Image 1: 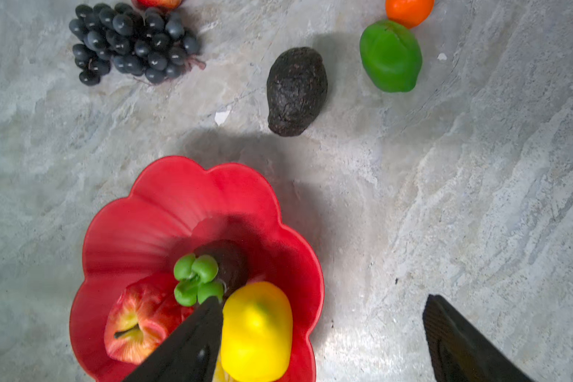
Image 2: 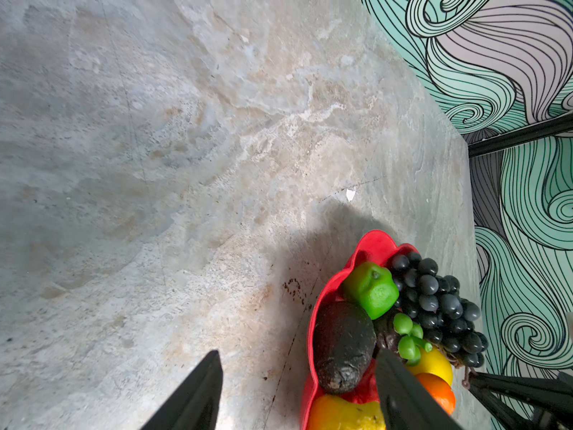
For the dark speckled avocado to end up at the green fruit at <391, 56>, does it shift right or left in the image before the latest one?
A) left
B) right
B)
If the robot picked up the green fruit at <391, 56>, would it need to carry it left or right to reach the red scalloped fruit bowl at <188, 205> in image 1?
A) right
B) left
B)
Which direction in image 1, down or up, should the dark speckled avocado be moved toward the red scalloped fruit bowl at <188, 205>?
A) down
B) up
A)
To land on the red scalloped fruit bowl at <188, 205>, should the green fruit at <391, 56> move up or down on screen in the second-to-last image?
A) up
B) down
B)
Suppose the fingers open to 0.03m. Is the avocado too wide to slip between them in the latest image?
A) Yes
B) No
A)
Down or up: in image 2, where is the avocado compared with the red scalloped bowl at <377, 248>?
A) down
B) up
A)
